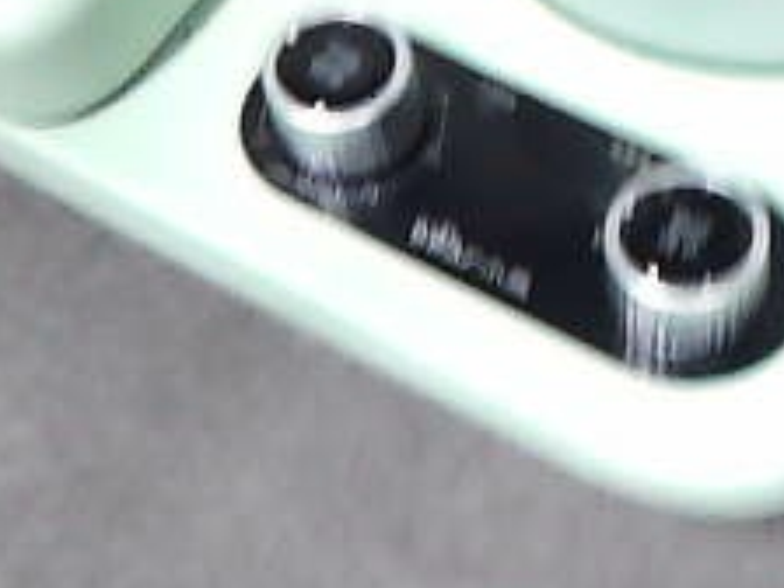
- Tell me if the knob located at (687, 239) would slide into a 15 mm opening without touching the sides.
- No.
